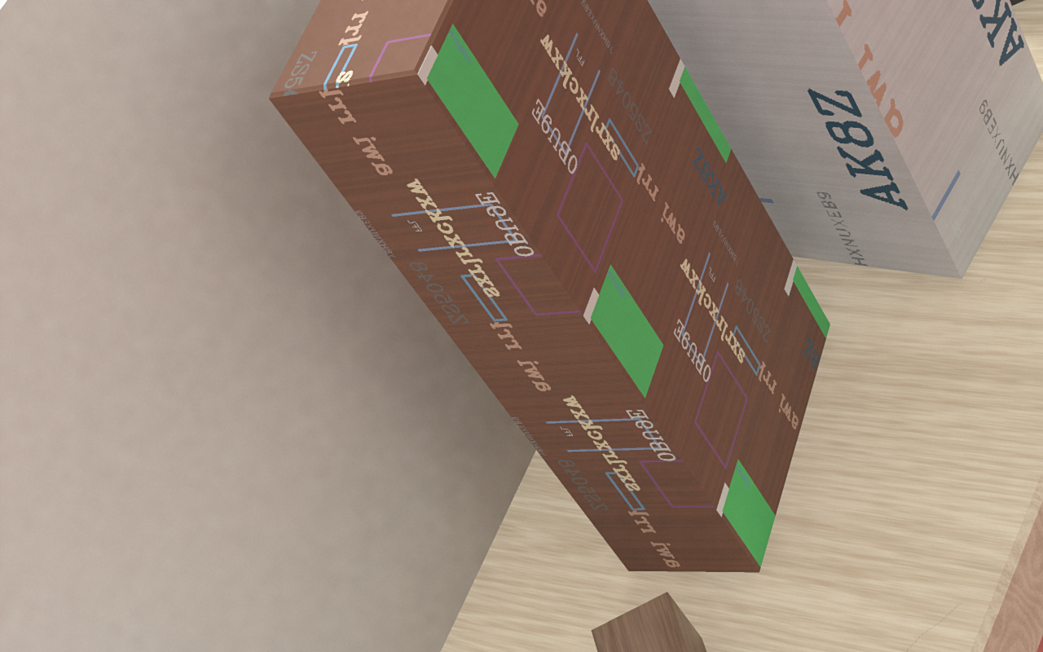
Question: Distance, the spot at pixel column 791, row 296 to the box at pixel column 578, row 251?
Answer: 11.1 cm

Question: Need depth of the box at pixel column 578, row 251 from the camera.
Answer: 44.5 cm

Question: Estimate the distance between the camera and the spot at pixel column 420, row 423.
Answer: 53.9 cm

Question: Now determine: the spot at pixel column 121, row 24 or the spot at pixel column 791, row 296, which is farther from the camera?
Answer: the spot at pixel column 791, row 296

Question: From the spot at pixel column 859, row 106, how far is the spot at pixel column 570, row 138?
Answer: 9.9 cm

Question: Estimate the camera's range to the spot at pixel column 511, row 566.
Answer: 55.7 cm

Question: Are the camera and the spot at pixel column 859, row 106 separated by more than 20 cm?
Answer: yep

